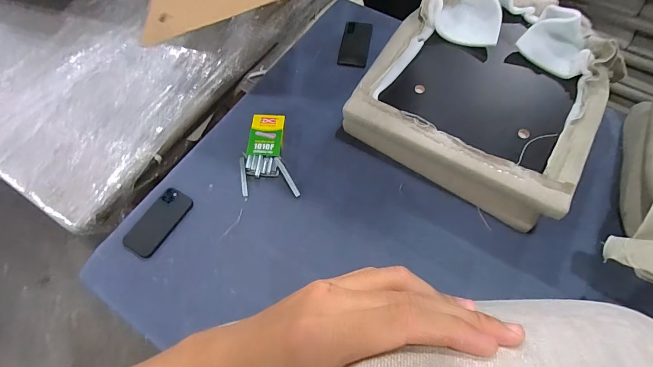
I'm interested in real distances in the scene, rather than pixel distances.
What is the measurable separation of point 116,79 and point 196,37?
0.241m

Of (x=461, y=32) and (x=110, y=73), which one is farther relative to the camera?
(x=110, y=73)

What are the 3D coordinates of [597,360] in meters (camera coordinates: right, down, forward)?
(0.154, 0.101, 0.198)

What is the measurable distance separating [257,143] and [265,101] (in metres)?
0.136

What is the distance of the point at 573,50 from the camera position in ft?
2.270

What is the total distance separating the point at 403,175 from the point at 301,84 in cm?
35.3

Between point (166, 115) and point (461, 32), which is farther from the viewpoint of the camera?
point (166, 115)

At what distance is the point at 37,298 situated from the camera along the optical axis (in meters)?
1.434

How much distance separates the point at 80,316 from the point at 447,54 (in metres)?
1.652

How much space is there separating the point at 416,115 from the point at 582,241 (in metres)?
0.417

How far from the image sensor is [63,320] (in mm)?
1413

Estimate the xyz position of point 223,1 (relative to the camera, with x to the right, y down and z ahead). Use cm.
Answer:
(-22.8, -40.2, 76.9)

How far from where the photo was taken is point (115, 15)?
1.029 metres

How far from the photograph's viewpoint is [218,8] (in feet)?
2.495

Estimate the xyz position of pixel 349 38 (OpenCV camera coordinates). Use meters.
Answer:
(0.063, -0.402, 0.963)

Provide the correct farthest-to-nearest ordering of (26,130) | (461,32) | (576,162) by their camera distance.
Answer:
(26,130) > (461,32) > (576,162)

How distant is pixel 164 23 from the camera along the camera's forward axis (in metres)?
0.751

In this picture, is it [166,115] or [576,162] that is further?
[166,115]

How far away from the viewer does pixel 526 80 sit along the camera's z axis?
72.1 cm

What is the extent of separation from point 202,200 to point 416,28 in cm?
60.8

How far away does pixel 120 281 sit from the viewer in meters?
0.679

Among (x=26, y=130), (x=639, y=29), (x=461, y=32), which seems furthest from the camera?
(x=639, y=29)

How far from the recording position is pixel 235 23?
980 mm
